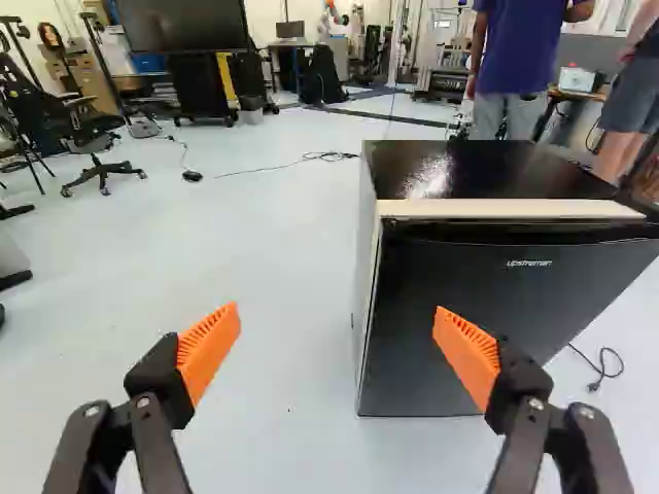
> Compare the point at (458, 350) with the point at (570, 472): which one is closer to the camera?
the point at (570, 472)
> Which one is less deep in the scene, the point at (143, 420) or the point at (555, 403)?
the point at (143, 420)
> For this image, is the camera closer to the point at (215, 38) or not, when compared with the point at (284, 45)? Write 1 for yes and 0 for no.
1
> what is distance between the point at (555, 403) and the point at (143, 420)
127.9 cm
